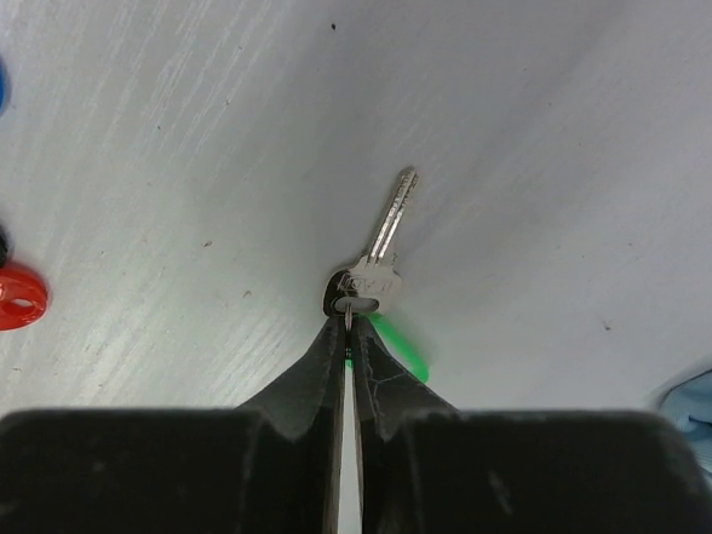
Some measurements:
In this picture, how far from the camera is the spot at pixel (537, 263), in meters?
roughly 0.159 m
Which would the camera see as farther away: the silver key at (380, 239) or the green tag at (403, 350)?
the green tag
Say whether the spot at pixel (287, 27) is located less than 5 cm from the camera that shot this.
no
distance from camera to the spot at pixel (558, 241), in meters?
roughly 0.155 m
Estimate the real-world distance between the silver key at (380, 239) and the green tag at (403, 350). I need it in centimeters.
roughly 5.1 cm
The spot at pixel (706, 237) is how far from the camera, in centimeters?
roughly 17.1 cm
